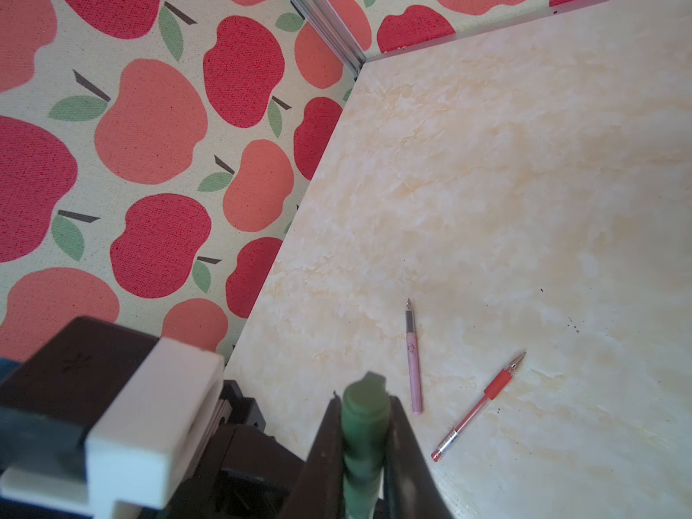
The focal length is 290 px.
Relative to the camera, the slim lilac-pink pen at (413, 360) is deeper than point (567, 441) by 105 millimetres.
Point (550, 98) is at a depth of 329 millimetres.
Point (285, 149) sits 645 millimetres from the camera.
Relative to the camera, point (575, 360) sits at a depth of 249 millimetres.
Of point (610, 75) and point (101, 144), the one nearer the lens is point (610, 75).
